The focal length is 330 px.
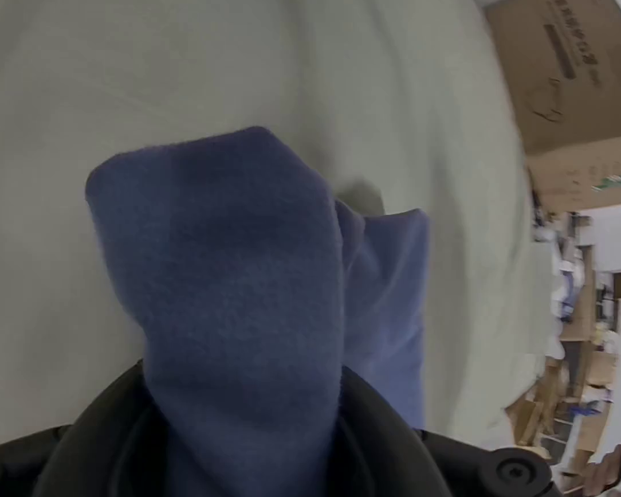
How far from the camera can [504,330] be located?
1.696 ft

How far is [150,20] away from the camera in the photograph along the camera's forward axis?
0.121m

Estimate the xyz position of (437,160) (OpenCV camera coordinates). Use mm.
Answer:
(138, -88, 324)

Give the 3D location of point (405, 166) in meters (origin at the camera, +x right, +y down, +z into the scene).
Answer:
(0.084, -0.068, 0.272)

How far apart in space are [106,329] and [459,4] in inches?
34.38

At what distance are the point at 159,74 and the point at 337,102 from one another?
128 millimetres

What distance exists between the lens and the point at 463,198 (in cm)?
37.0

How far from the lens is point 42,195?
94 mm

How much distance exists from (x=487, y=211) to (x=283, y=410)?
466 mm

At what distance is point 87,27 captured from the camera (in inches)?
3.92

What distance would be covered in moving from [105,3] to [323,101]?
0.484ft

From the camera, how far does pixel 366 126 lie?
0.235 metres

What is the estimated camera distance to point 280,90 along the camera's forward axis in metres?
0.178

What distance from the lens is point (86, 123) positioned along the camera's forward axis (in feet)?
0.344

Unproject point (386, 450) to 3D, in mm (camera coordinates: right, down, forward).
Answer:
(18, 43, 61)

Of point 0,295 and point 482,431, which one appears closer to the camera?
point 0,295

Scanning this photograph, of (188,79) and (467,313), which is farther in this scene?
(467,313)

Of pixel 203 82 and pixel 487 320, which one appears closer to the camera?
pixel 203 82

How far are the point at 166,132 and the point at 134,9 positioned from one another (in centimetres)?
7.1

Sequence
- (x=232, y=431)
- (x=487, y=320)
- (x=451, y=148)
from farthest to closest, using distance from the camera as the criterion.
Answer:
(x=487, y=320)
(x=451, y=148)
(x=232, y=431)

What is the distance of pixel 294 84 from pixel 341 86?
0.049 m

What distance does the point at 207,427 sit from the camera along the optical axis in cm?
6.9

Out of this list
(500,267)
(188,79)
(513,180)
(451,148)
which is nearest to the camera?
(188,79)
